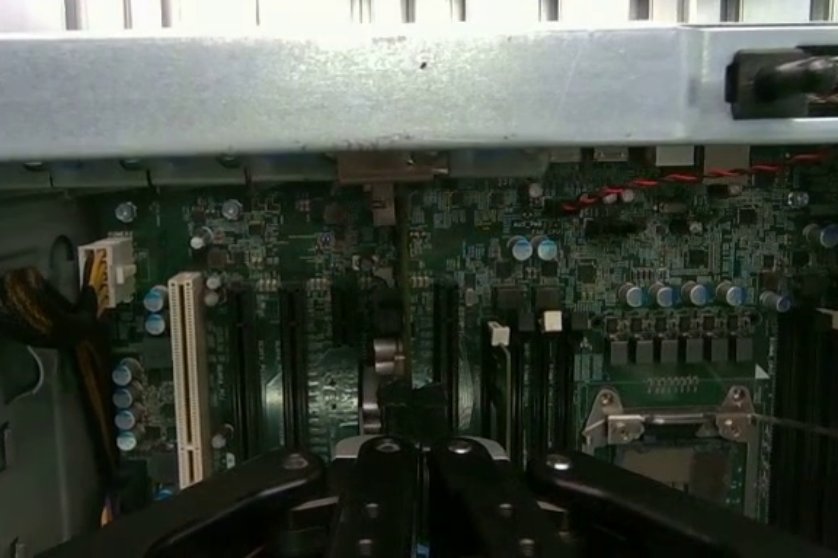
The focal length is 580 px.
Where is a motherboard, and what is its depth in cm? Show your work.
Location: (565, 314)
Edges: (112, 334), (777, 334)
Size in pixels = 777 − 112 = 665 px
Real size ≈ 27.4 cm
Distance = focal length × real size / size in pixels = 580 × 27.4 / 665 = 23.9 cm
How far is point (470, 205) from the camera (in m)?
0.23
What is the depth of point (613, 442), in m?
0.23
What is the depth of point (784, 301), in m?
0.23
